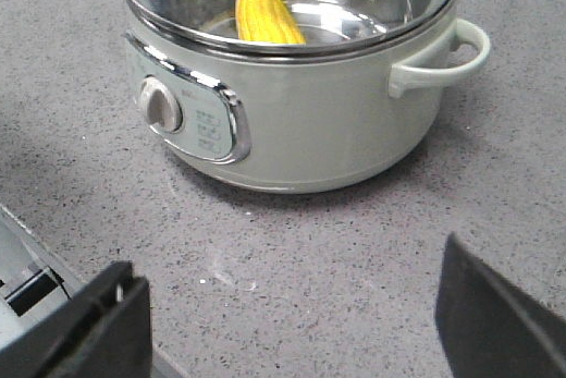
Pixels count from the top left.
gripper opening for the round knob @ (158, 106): 1.4 inches.
